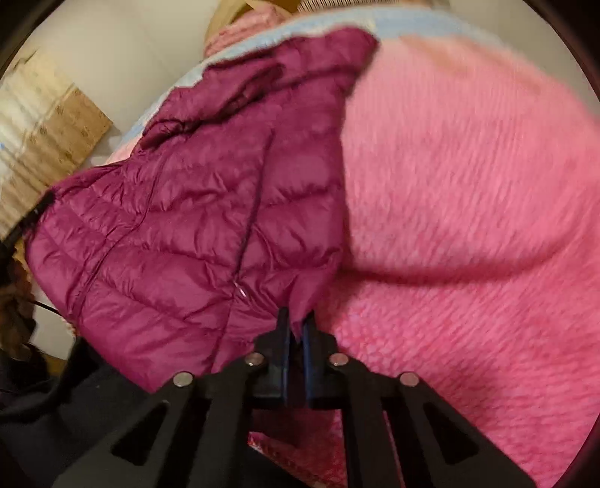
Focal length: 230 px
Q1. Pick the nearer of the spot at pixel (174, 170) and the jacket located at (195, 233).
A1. The jacket located at (195, 233).

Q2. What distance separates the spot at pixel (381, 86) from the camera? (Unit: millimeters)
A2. 154 mm.

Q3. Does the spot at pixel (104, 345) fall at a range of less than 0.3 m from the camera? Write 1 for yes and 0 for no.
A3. 1

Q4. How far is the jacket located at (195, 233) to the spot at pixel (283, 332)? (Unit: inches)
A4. 4.0 in.

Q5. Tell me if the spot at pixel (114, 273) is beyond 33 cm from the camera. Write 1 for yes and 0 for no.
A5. 0

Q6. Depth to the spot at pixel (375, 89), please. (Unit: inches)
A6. 6.1 in.

